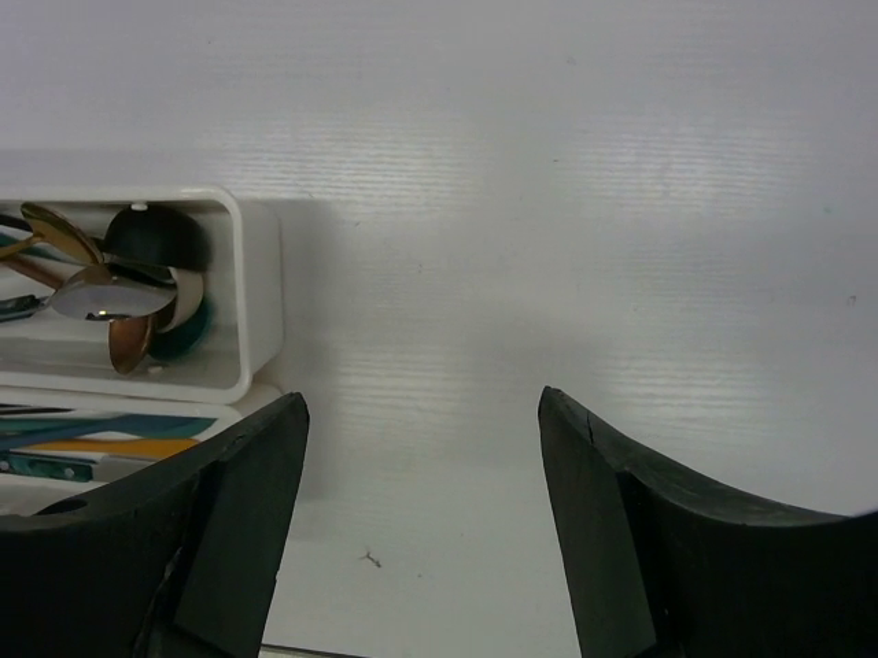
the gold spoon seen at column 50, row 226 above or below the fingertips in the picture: above
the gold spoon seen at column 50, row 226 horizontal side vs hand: left
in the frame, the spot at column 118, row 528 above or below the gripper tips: below
